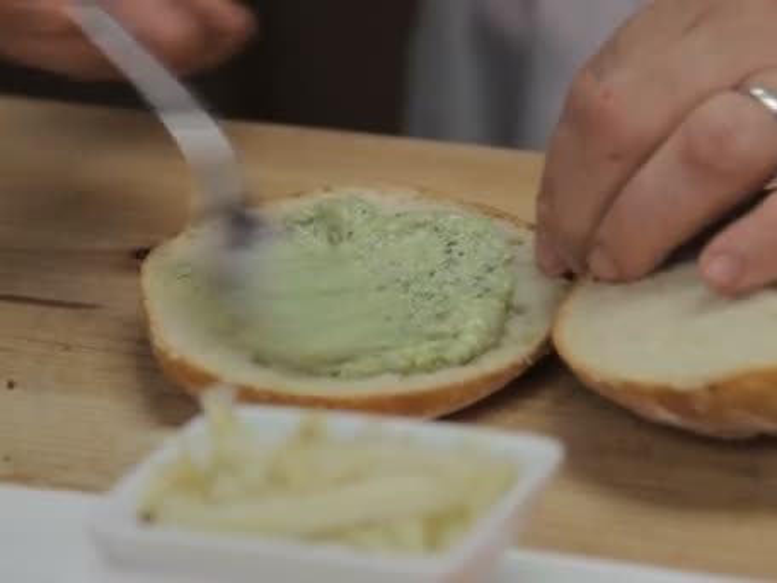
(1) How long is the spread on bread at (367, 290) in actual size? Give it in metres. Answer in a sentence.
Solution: That's around 0.086 m.
